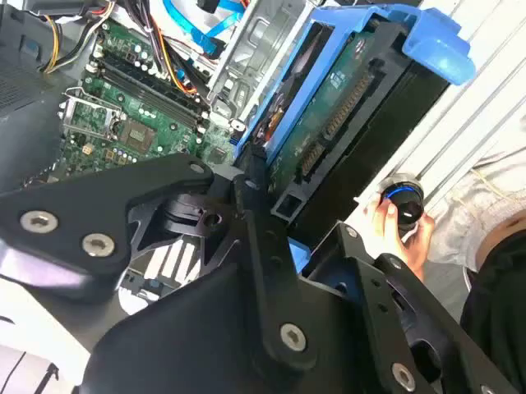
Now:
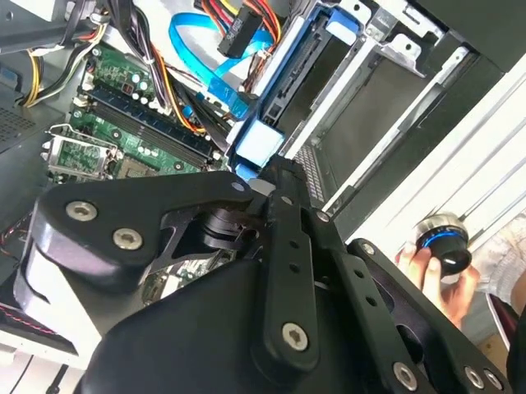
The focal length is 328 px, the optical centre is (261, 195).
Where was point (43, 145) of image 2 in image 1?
[60, 105]
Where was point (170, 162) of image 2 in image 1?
[166, 123]
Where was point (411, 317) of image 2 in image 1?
on the gripper
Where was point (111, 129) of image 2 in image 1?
[116, 93]
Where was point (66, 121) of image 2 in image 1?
[79, 85]
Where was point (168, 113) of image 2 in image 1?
[164, 77]
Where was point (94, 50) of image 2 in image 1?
[103, 25]
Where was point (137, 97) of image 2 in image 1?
[139, 64]
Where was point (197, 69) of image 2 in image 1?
[182, 22]
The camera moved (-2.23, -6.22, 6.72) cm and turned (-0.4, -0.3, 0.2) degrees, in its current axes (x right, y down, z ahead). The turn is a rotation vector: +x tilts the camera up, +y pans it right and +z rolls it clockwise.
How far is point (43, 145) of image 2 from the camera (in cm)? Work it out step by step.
Match in image 1: (60, 105)
Lens distortion: small
With the camera's turn undone = (60, 105) rotated by (0.4, 0.3, -0.2) degrees = (62, 104)
Disparity in y = 104 − 145 = -41 px
Pixels from centre = 104 − 195 = -91 px
Depth = (focal length × move down − pixels from centre × move ahead) ÷ disparity = (328 × (-6.22) − (-91) × 6.72) ÷ (-41) = (-2040.16 − (-611.52)) ÷ (-41) = -1428.64 ÷ (-41) = 34.8 cm
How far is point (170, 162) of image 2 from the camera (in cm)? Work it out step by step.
Match in image 1: (166, 123)
Lens distortion: small
With the camera's turn undone = (166, 123) rotated by (0.4, 0.3, -0.2) degrees = (167, 121)
Disparity in y = 121 − 162 = -41 px
Pixels from centre = 121 − 195 = -74 px
Depth = (focal length × move down − pixels from centre × move ahead) ÷ disparity = (328 × (-6.22) − (-74) × 6.72) ÷ (-41) = (-2040.16 − (-497.28)) ÷ (-41) = -1542.88 ÷ (-41) = 37.6 cm
